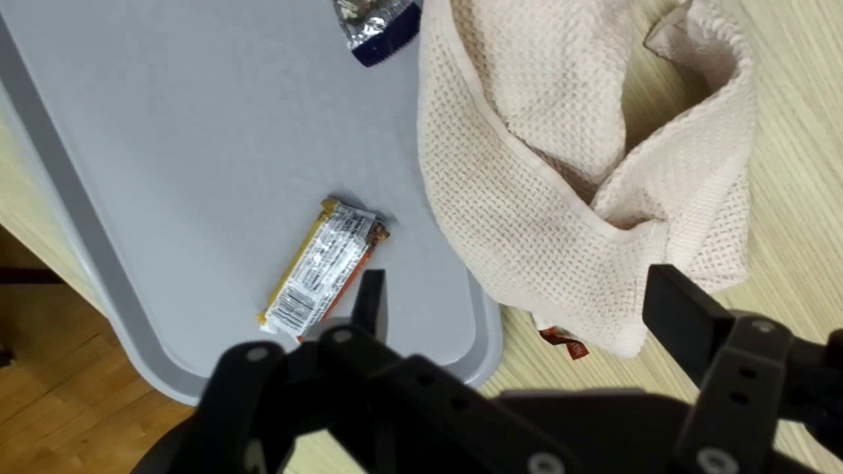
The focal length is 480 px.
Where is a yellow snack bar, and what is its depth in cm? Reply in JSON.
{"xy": [346, 232], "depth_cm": 31.1}
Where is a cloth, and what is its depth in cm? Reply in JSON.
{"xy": [563, 211], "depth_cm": 26.3}
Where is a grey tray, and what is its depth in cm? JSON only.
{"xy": [200, 112], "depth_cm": 31.5}
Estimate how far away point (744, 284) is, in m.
0.32
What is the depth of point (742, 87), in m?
0.22
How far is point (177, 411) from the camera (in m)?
1.52
